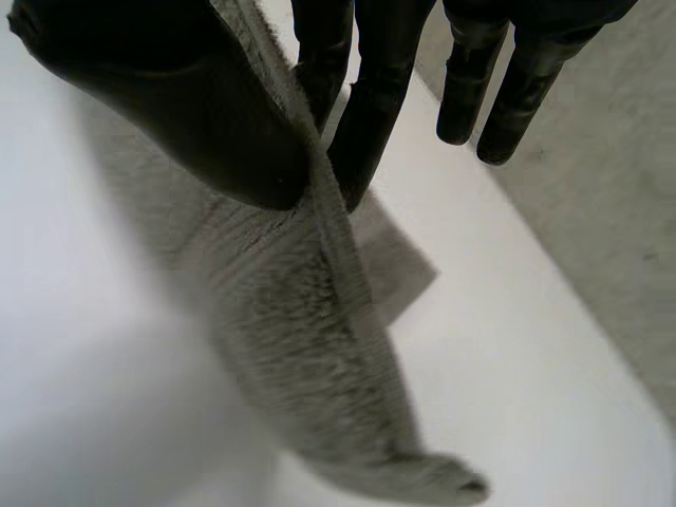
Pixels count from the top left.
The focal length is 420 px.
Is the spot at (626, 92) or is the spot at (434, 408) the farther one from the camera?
the spot at (626, 92)

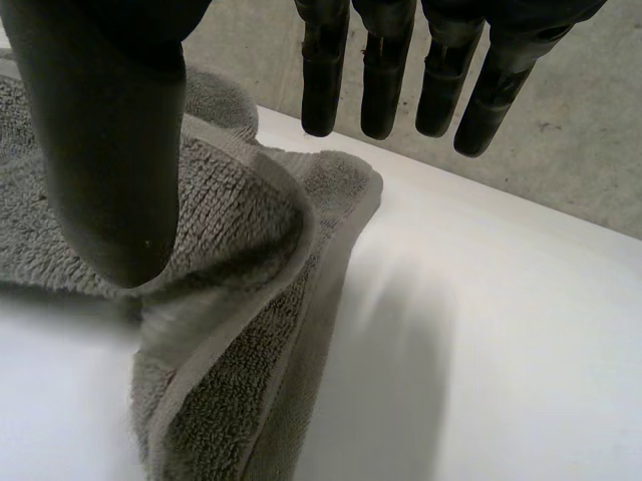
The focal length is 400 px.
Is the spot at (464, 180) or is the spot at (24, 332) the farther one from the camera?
the spot at (464, 180)

